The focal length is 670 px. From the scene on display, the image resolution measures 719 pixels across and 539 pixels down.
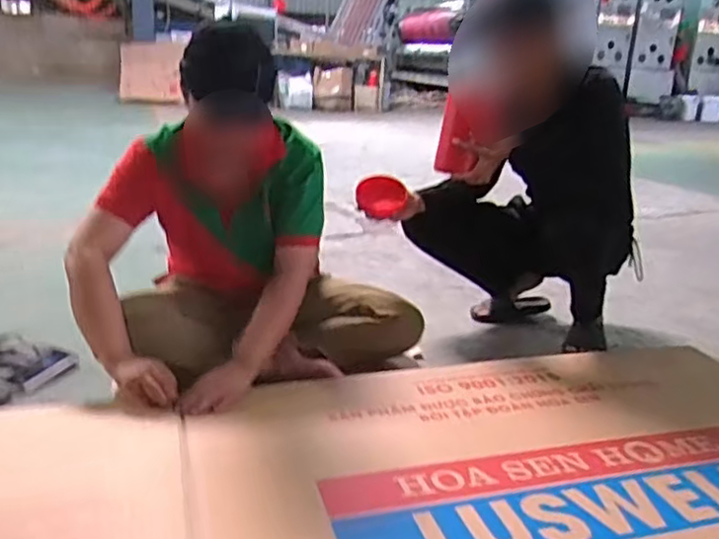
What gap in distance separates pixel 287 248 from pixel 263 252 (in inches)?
2.69

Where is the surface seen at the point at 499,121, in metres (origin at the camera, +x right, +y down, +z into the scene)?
(0.338, -0.358, 1.622)

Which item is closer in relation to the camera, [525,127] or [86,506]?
[86,506]

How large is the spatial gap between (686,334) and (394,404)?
1.035 meters

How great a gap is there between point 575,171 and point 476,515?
946 millimetres

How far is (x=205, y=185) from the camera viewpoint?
137.0 cm

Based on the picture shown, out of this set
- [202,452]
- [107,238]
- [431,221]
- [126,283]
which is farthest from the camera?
[126,283]

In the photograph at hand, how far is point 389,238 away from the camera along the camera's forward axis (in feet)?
8.504

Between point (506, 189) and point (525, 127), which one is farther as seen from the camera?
point (506, 189)

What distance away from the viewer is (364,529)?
889 millimetres

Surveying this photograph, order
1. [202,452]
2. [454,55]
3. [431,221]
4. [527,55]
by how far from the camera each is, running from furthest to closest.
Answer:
[431,221] > [454,55] > [527,55] > [202,452]

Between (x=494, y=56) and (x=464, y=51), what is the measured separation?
97 millimetres

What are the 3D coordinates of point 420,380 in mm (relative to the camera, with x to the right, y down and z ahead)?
(117, 215, 1296)

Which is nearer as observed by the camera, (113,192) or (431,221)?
(113,192)

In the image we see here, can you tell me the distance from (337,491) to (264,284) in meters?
0.534

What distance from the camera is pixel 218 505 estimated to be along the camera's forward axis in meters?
0.915

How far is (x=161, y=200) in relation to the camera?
135.9 centimetres

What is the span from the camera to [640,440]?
111.8 centimetres

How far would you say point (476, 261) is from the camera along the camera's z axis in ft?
6.230

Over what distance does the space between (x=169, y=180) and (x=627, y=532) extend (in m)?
1.019

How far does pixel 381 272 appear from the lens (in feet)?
7.609

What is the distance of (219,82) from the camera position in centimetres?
121.7

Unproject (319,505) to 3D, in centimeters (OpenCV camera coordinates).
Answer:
(-5.6, 32.8, 92.9)
